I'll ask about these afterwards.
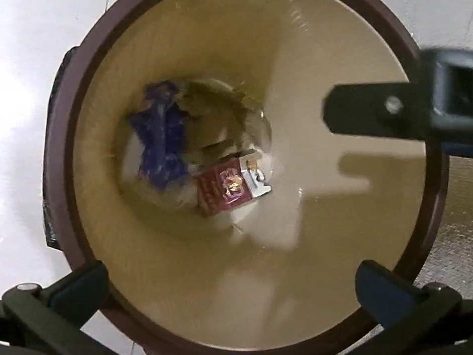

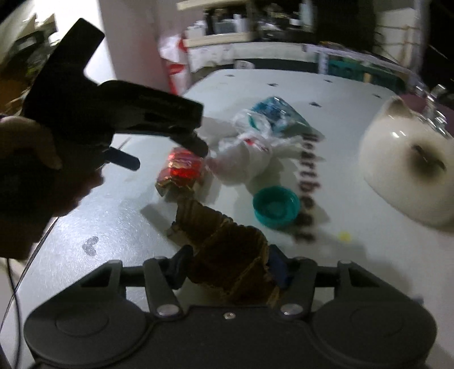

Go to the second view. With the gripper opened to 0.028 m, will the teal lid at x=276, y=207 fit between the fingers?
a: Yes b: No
b
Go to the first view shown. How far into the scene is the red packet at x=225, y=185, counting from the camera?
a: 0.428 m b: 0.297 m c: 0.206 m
a
